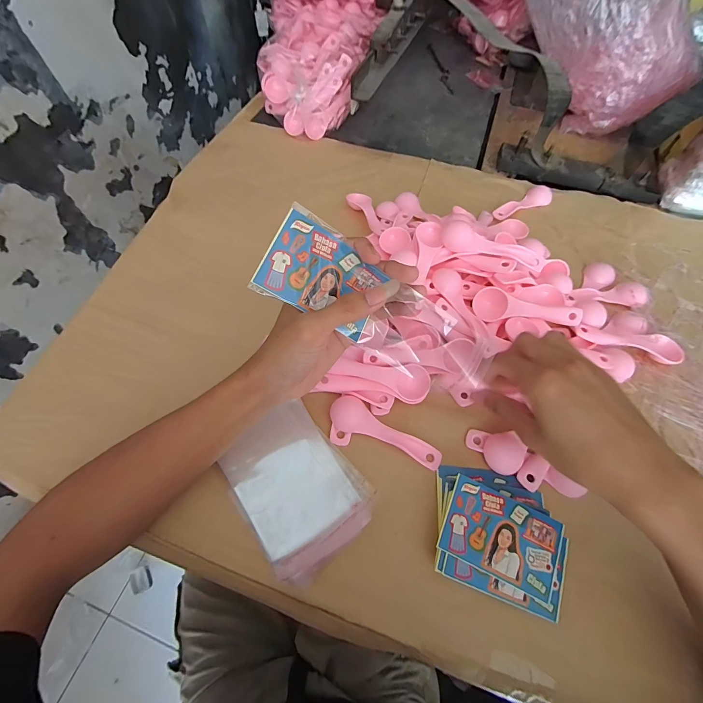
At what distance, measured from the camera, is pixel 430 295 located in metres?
0.361

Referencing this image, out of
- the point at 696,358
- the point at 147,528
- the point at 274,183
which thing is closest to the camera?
the point at 147,528

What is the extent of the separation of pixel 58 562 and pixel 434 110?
2.682 ft

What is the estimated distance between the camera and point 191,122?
1046mm

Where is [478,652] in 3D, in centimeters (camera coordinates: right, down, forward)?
(9.5, 22.6, 25.0)

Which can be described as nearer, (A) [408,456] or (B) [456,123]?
(A) [408,456]

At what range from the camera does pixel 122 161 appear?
889 millimetres

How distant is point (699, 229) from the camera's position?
477mm

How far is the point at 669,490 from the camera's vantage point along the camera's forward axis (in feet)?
0.656

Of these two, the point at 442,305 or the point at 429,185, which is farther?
the point at 429,185

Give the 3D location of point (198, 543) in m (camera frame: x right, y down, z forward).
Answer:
(-0.132, 0.165, 0.286)

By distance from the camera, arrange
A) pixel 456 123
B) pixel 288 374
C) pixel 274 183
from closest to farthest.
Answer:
pixel 288 374 < pixel 274 183 < pixel 456 123

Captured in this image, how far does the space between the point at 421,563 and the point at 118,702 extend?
1.205 meters

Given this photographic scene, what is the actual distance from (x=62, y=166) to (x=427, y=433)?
0.988m

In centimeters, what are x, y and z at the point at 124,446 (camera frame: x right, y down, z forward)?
(-18.3, 7.7, 26.8)

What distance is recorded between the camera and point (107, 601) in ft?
3.164

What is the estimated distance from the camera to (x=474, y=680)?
251 mm

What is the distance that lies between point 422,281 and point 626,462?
0.232 metres

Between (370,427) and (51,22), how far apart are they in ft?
3.366

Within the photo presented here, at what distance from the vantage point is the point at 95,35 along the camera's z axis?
74.1cm

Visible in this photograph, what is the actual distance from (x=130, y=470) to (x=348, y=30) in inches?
30.38

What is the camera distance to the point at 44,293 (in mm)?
809

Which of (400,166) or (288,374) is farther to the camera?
(400,166)
